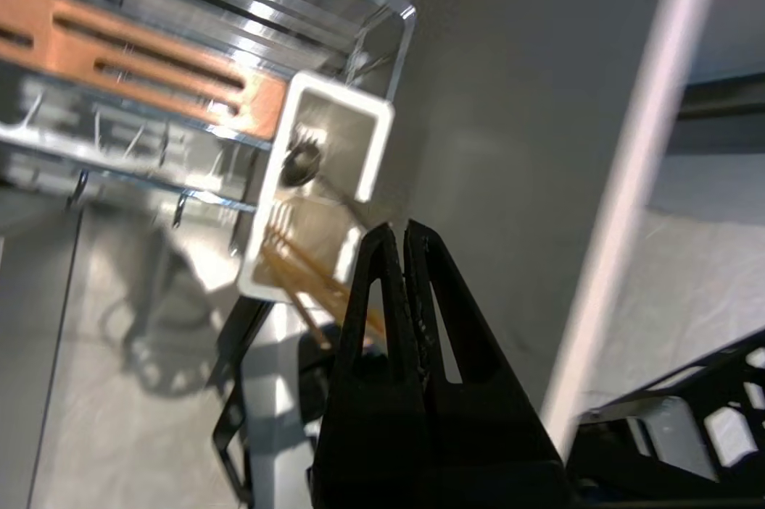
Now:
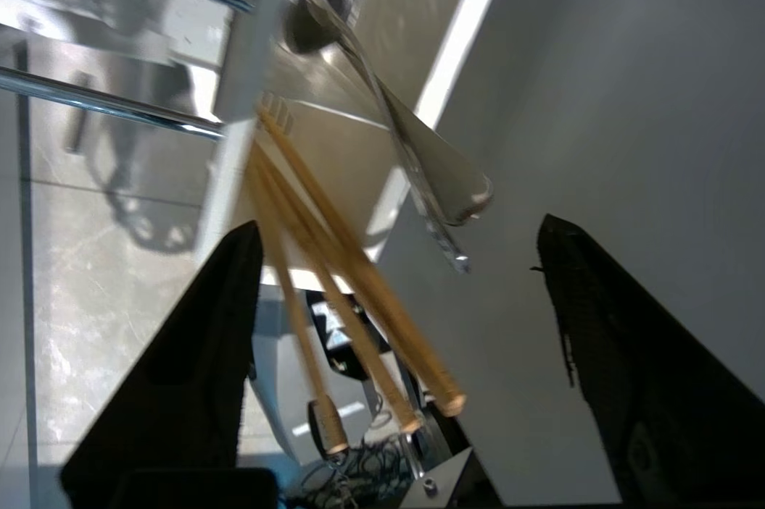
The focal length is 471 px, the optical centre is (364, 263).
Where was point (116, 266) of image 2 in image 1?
[123, 414]
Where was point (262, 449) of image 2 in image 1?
out of view
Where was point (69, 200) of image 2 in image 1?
[90, 352]
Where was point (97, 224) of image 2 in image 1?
[111, 375]
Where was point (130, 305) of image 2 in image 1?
[131, 455]
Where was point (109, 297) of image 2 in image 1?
[111, 447]
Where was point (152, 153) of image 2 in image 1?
[166, 308]
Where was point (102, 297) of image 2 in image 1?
[105, 448]
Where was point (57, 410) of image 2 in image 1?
out of view
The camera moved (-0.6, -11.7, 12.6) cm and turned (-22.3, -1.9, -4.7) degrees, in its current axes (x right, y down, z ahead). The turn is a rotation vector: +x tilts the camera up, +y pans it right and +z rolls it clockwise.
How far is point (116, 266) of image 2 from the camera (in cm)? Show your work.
In image 1: (123, 414)
Lens distortion: small
Corrected for the turn = (123, 414) rotated by (22.3, 1.9, 4.7) degrees = (147, 207)
Parallax in y = 207 - 266 = -59 px
Pixels from centre = 207 - 263 = -56 px
Depth = (focal length * move down - pixels from centre * move ahead) / parallax = (471 * (-11.7) - (-56) * 12.6) / (-59) = (-5510.7 - (-705.6)) / (-59) = -4805.1 / (-59) = 81.4 cm
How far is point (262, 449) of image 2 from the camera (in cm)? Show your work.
In image 1: out of view, so can't triangulate
Estimated depth: about 122.0 cm
